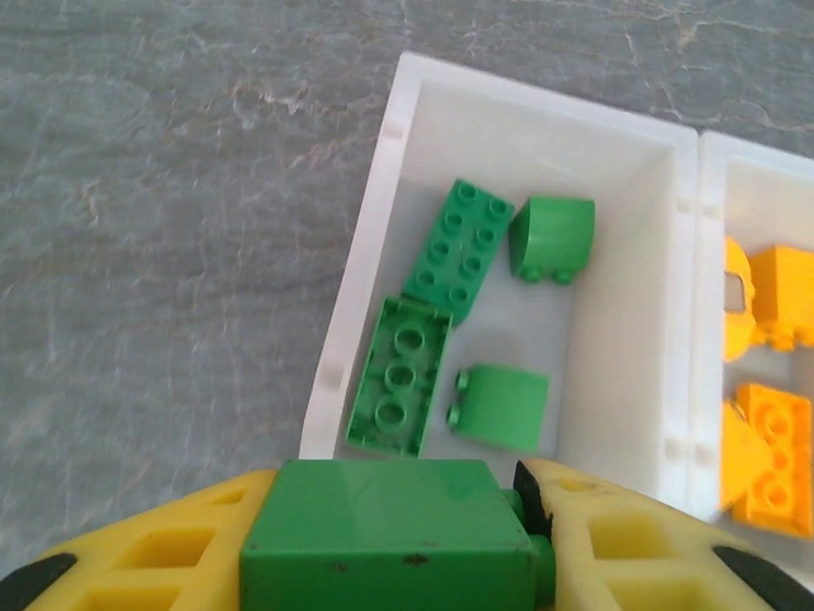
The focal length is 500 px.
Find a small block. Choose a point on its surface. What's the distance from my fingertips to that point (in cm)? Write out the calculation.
Where the fingertips would meet: at (407, 492), depth ≈ 9.4 cm
Small block: at (503, 405), depth ≈ 20.8 cm
Ahead = object depth − fingertip depth = 20.8 − 9.4 = 11.4 cm
Right of the fingertips ≈ 4.1 cm
Down from the fingertips ≈ 0.6 cm
Straight-line distance = √(ahead² + right² + down²) = √(11.4² + 4.1² + 0.6²) = 12.1 cm
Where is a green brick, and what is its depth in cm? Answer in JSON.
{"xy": [383, 527], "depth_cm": 6.2}
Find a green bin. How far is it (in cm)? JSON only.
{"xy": [359, 255], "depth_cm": 16.5}
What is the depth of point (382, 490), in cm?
7.1
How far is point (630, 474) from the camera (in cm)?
16.8
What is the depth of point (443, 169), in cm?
23.0
